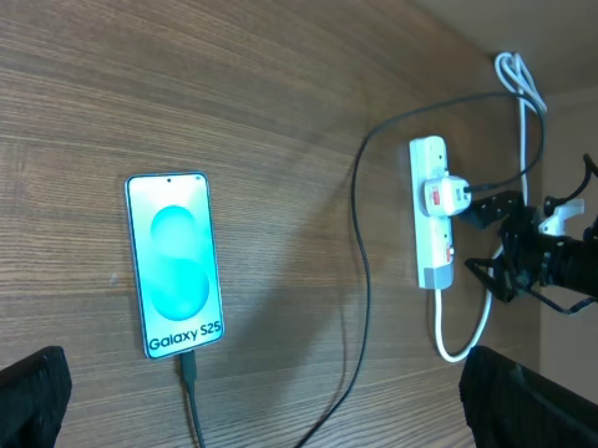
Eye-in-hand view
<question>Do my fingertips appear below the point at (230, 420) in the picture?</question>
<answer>no</answer>
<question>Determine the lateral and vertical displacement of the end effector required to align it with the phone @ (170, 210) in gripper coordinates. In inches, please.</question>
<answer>3.2 in left; 2.5 in down</answer>
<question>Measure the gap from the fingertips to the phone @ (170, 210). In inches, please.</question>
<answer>9.9 in</answer>
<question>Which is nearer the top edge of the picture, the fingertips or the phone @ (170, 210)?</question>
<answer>the phone @ (170, 210)</answer>
